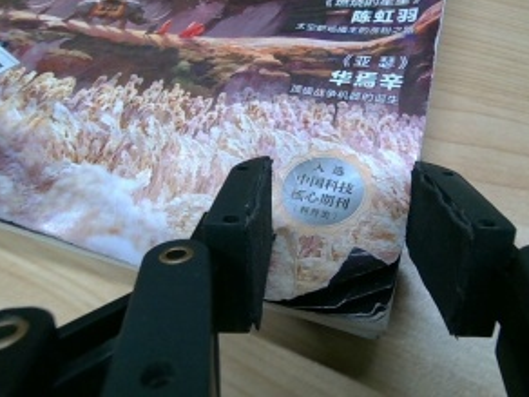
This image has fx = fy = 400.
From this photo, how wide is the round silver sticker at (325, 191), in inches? About 0.9 in
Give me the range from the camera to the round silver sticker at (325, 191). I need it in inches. About 4.0 in
